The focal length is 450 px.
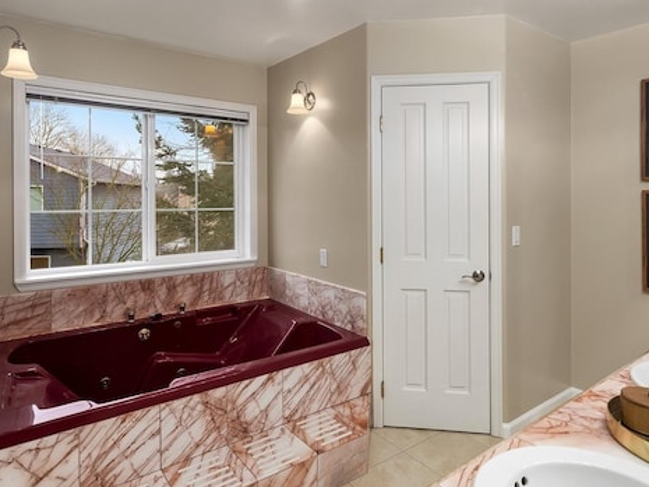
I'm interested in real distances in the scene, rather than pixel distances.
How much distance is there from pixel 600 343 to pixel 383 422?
61.0 inches

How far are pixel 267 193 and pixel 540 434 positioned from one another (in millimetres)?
2857

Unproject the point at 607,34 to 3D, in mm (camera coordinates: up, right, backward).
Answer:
(1325, 1791, -2890)

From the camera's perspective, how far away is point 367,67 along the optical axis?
2710mm

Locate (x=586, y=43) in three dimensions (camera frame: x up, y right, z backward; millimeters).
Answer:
(1307, 1716, -2989)

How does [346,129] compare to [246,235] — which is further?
[246,235]

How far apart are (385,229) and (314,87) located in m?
1.13

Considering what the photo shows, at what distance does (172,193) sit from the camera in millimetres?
3293

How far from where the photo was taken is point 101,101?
9.51 feet

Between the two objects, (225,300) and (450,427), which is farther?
(225,300)

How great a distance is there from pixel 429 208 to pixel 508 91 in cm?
81

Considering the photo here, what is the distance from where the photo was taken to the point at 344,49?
287 cm

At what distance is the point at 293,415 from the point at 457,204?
1.51m

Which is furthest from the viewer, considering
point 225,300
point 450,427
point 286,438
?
point 225,300

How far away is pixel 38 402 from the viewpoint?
1844 mm

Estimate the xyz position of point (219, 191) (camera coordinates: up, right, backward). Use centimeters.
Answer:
(40, -82, -353)

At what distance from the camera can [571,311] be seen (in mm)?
3168

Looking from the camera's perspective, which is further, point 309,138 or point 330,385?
point 309,138

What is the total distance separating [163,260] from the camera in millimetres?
3237

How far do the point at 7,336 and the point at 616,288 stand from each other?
12.3ft

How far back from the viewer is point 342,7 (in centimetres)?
250

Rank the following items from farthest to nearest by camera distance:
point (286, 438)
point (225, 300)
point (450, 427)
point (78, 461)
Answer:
point (225, 300), point (450, 427), point (286, 438), point (78, 461)

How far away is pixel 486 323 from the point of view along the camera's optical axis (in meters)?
2.72
